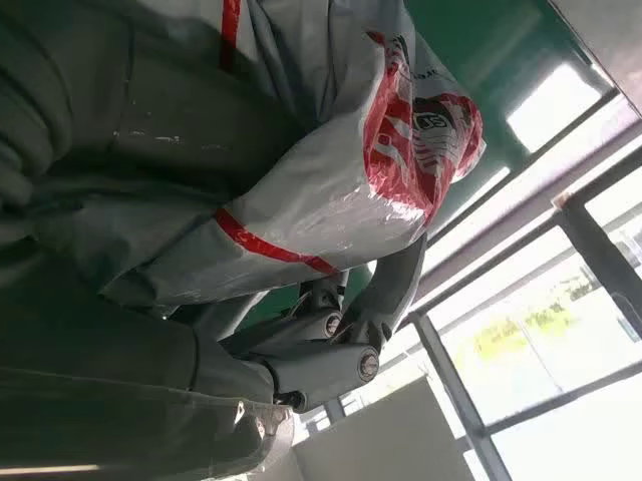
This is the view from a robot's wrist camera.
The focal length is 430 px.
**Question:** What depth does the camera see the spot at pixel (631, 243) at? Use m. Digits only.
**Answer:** 1.97

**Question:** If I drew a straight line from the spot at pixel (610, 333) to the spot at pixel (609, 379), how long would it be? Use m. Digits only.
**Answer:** 0.20

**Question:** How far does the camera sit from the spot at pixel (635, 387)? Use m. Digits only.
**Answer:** 1.83

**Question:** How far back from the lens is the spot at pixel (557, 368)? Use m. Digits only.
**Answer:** 2.01

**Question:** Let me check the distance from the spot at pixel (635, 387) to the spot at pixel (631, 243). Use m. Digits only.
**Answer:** 0.66

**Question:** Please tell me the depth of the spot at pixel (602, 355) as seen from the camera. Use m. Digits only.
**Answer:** 1.89

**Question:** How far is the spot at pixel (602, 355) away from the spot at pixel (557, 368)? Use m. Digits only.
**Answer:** 0.21

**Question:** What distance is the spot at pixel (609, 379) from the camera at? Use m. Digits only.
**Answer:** 1.85

